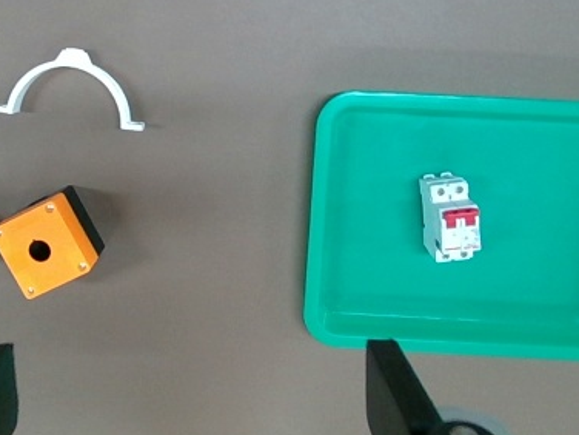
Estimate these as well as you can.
Prompt: how long is the breaker seen at (450, 216) actually, not in the image
Give it in centimeters.
Response: Roughly 8.5 centimeters.

Prompt: The white curved bracket seen at (74, 56) — depth? Give it in centimeters.
Response: Roughly 58.7 centimeters.

Prompt: Could you tell me the width of the breaker seen at (450, 216)? Give it in centimeters.
Response: Probably around 5.5 centimeters.

